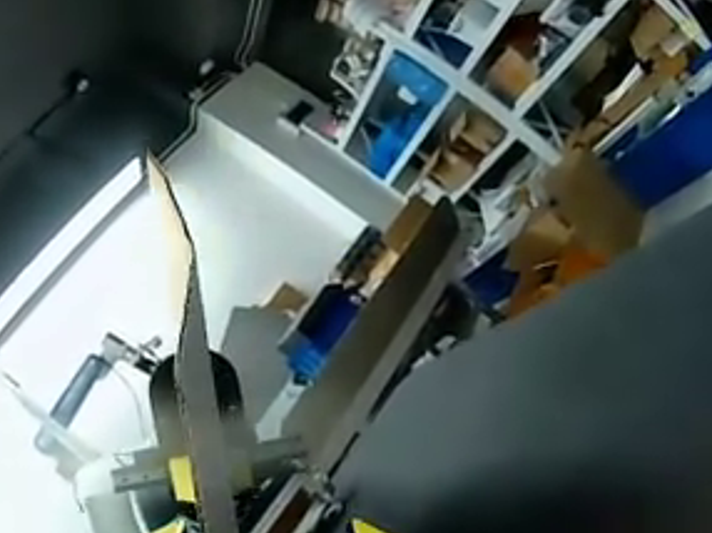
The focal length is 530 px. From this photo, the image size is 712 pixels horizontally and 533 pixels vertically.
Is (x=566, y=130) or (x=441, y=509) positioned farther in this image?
(x=566, y=130)

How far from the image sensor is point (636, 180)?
6.922ft

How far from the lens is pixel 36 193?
3.22 meters

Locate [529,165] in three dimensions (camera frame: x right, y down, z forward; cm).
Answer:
(106.6, -63.3, 306.6)

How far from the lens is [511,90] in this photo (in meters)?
2.66

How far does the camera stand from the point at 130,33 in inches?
137.58

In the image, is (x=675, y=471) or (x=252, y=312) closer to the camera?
(x=675, y=471)

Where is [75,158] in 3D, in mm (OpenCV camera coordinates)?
(-1995, -857, 3396)

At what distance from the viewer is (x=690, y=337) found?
276 millimetres

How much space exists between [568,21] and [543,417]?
7.793 ft

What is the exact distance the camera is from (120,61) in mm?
3641

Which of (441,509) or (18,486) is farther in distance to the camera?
(18,486)

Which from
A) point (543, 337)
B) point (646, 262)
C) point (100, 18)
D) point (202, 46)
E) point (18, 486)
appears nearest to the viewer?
point (646, 262)

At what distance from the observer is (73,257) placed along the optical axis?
3186 millimetres

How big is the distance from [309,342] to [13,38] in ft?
8.30

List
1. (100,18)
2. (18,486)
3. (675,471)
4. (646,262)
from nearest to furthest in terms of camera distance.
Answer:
(675,471), (646,262), (18,486), (100,18)

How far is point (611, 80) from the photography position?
2.56 metres

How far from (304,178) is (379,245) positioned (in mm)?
719

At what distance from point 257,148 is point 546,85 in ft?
7.05

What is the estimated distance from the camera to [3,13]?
225.9cm

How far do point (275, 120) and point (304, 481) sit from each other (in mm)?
3078

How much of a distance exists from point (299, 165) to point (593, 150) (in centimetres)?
215.1

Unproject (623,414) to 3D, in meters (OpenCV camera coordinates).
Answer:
(0.172, 0.085, 0.290)
